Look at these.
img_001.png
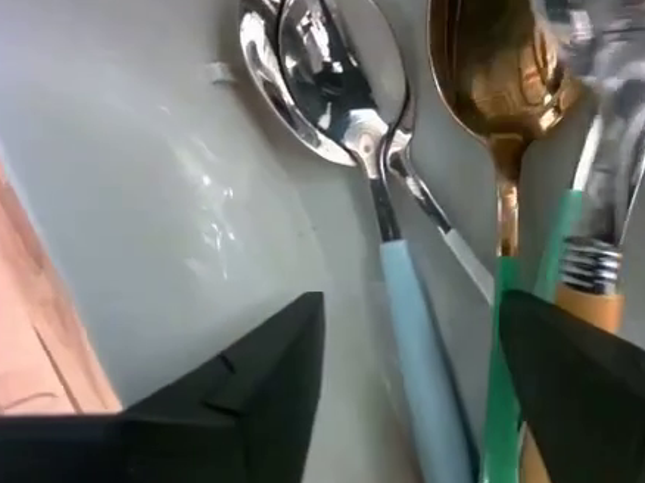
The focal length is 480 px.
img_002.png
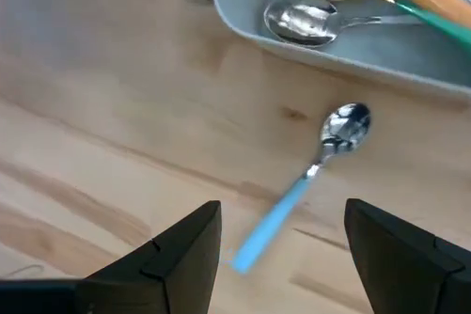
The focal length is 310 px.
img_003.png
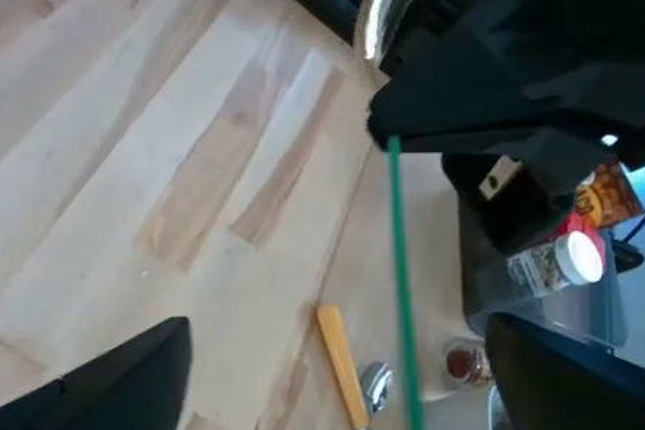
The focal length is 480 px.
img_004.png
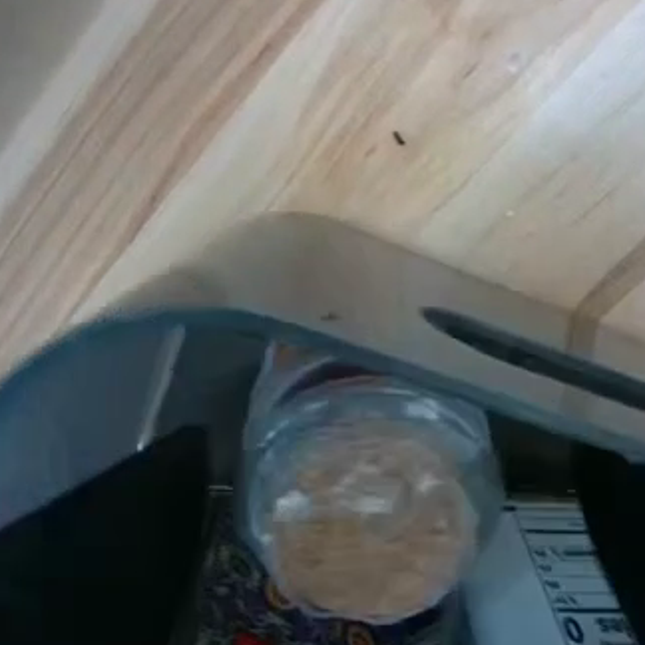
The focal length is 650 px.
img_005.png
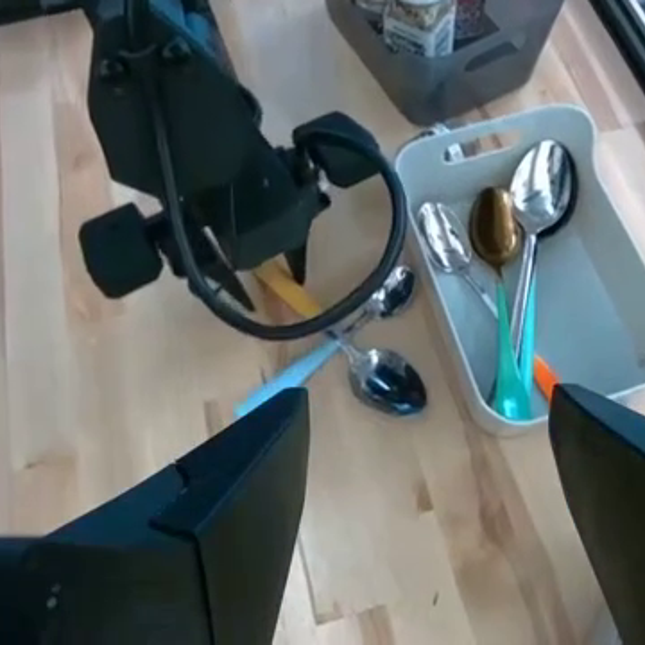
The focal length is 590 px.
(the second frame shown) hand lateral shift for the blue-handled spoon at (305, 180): right by 2.3 cm
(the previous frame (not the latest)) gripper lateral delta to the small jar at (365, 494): left by 0.6 cm
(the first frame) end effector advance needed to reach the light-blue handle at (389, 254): 2.5 cm
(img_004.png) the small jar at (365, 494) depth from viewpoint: 7.9 cm
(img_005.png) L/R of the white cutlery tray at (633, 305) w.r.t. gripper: right
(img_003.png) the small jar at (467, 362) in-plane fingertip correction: right by 12.5 cm / down by 16.5 cm
